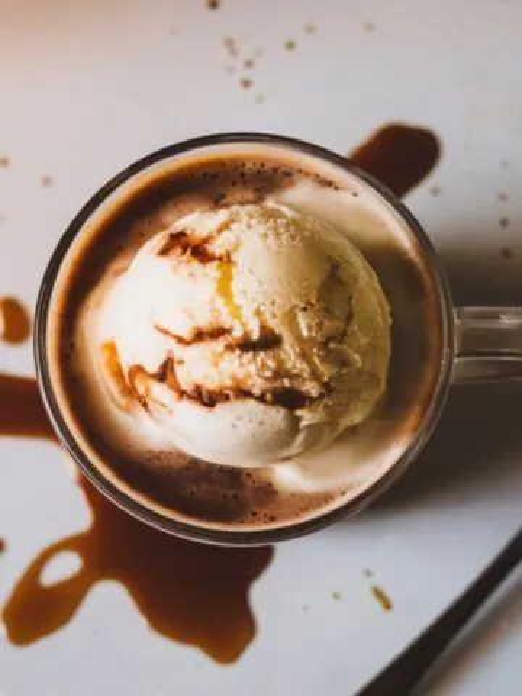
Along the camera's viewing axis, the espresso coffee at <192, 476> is 36 cm out.
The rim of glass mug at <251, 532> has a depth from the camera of 36 cm.
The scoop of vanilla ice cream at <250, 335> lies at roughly 33 cm from the camera.
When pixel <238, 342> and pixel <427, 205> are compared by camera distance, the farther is pixel <427, 205>.
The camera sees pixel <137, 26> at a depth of 40 cm.
